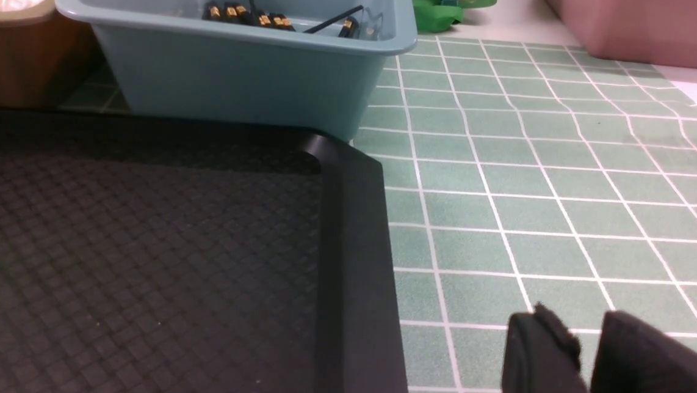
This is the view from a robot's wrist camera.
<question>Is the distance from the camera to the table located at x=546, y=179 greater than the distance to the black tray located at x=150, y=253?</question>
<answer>yes</answer>
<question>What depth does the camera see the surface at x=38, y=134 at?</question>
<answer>about 37.2 centimetres</answer>
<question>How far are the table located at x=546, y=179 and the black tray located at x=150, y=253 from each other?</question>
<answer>about 26.5 centimetres</answer>
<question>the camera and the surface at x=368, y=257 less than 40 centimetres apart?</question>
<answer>yes</answer>
